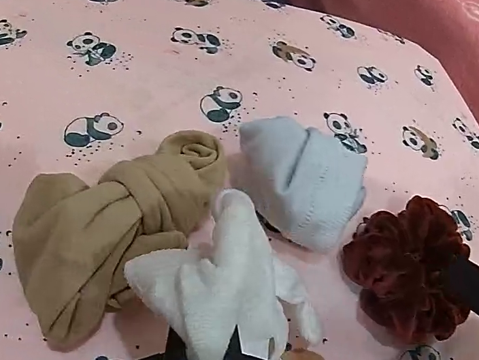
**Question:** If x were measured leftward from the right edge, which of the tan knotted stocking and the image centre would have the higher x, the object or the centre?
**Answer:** The object

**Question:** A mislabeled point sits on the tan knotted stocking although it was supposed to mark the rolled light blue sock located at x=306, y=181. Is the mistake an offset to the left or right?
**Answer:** Left

